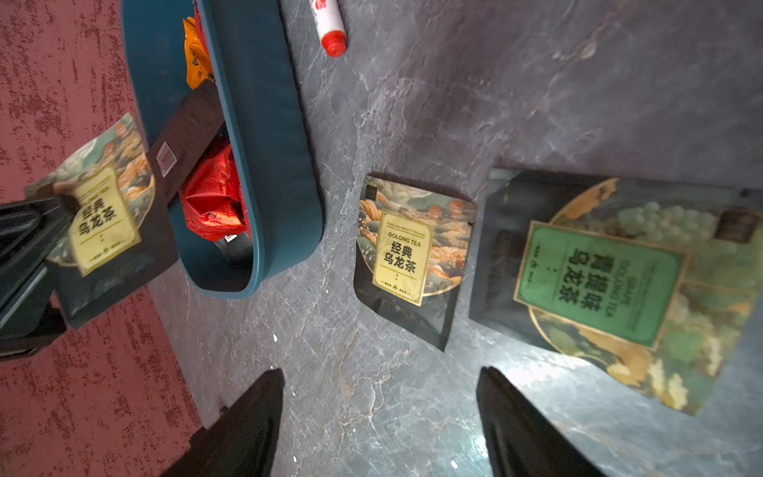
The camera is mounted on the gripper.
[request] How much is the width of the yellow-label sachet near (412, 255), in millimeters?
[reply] 36 millimeters
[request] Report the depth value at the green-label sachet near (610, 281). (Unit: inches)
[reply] 4.3 inches
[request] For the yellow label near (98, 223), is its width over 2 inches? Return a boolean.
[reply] false
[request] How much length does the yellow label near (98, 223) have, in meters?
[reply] 0.046 meters
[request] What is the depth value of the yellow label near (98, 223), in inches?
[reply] 5.8 inches
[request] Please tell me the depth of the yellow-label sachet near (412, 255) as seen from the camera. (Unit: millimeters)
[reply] 168 millimeters
